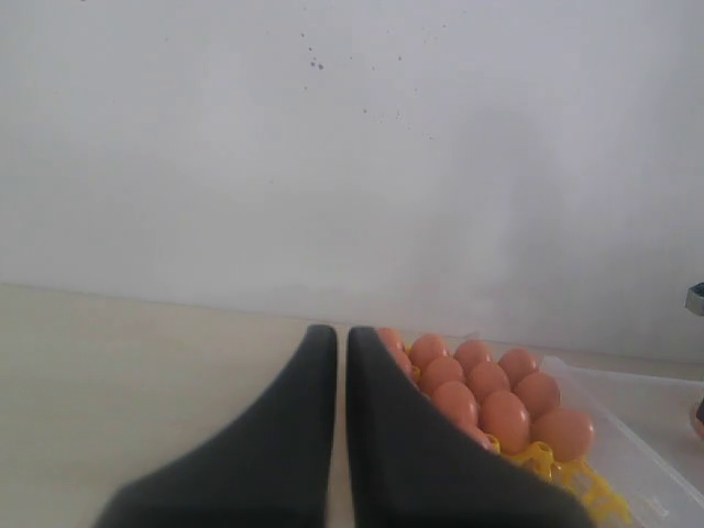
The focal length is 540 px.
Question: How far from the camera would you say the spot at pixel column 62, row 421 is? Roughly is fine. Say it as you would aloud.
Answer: four hundred forty-four millimetres

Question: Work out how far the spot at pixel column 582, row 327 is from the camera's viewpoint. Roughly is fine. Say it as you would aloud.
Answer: seven hundred ninety-one millimetres

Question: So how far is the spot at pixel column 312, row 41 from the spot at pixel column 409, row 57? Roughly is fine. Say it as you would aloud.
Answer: one hundred eleven millimetres

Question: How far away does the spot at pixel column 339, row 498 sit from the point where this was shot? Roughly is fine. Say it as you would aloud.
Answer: three hundred ninety-six millimetres

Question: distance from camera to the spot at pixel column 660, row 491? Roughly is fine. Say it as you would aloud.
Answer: four hundred eleven millimetres

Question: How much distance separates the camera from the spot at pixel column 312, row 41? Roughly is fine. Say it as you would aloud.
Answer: six hundred two millimetres

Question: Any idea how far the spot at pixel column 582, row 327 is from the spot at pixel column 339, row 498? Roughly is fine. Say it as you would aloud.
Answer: five hundred twenty-eight millimetres

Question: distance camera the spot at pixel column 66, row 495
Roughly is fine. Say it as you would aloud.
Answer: three hundred seventy-nine millimetres

